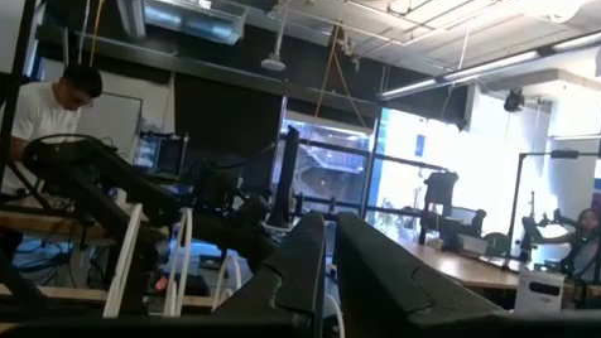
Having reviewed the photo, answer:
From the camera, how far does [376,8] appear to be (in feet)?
13.94

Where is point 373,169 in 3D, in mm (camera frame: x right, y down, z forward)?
(892, 5, 5039)

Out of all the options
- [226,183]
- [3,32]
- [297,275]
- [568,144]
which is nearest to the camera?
[297,275]

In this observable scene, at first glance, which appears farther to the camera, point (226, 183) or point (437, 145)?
point (437, 145)

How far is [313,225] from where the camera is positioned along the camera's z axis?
9.5cm

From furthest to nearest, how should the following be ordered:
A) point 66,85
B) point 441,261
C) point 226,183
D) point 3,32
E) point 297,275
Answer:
point 3,32 → point 441,261 → point 66,85 → point 226,183 → point 297,275

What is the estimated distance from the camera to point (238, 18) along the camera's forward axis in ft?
15.49

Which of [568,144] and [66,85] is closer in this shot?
[66,85]

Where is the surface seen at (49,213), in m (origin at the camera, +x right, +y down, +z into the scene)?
(-1.099, 0.196, 1.781)

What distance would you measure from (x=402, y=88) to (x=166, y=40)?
293.0 cm

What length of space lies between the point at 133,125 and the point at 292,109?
2.14 m

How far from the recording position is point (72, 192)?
2.388 feet

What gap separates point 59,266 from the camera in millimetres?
1798

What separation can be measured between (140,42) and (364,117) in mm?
2836

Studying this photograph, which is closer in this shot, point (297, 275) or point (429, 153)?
point (297, 275)

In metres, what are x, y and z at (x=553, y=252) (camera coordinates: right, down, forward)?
(1.990, 0.659, 3.205)

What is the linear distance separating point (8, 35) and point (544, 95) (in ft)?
19.47

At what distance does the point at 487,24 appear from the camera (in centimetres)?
408.0

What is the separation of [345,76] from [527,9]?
2473 millimetres

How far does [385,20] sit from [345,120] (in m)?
1.29

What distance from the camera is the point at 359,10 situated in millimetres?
4360

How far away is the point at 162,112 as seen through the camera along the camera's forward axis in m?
4.72

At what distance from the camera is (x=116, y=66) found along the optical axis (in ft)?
15.28
